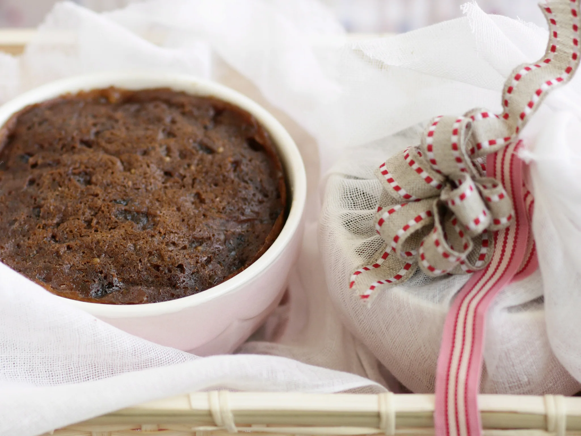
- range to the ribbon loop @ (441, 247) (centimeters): 39
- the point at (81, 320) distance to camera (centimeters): 40
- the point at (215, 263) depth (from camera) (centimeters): 44
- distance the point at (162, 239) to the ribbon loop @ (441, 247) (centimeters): 14
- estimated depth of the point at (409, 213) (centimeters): 40
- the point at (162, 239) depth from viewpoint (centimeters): 44
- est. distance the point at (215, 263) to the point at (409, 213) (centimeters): 10
